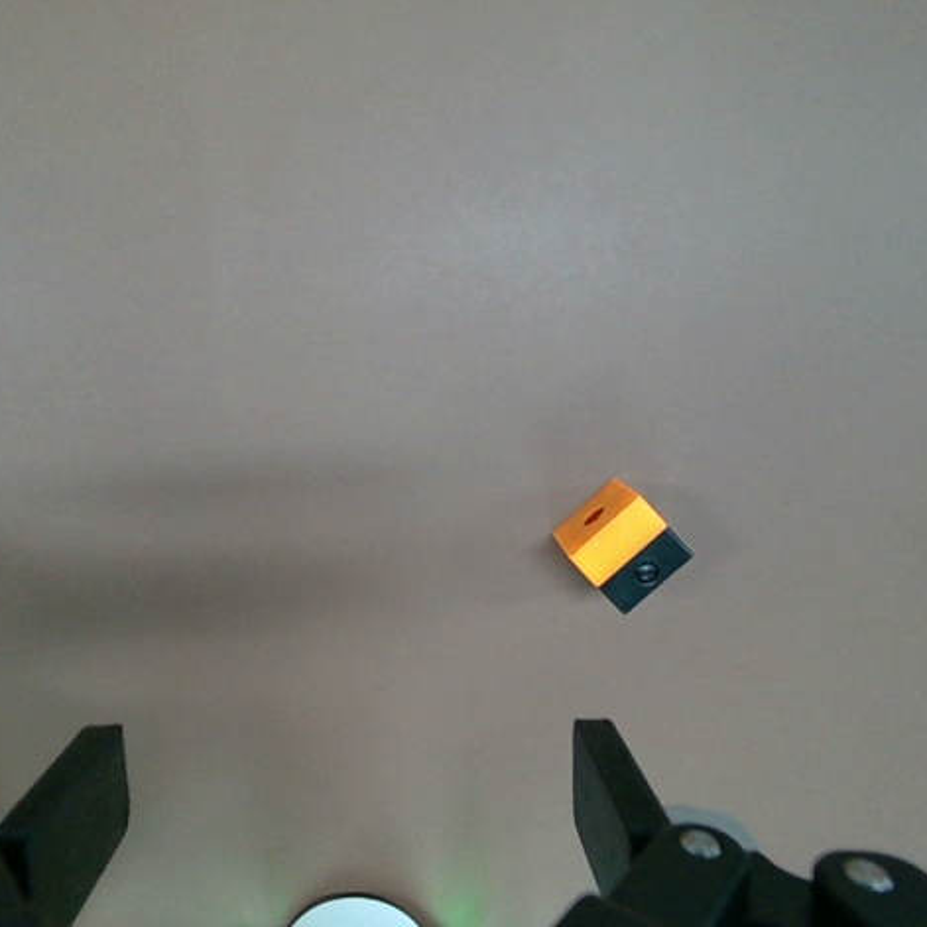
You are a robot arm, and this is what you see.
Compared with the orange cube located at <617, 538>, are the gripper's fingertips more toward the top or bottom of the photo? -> bottom
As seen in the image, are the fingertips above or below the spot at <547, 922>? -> above
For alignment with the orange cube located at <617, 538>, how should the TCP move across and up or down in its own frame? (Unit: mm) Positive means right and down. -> [+178, +48]
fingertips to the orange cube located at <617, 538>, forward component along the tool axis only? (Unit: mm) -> 405
